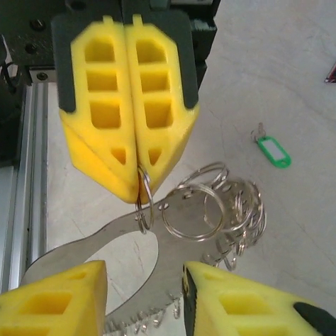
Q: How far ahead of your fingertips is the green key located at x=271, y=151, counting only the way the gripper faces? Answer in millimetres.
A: It's 234 millimetres.
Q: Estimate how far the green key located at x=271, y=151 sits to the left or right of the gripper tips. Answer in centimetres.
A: 15.1 centimetres to the right to line up with the green key located at x=271, y=151.
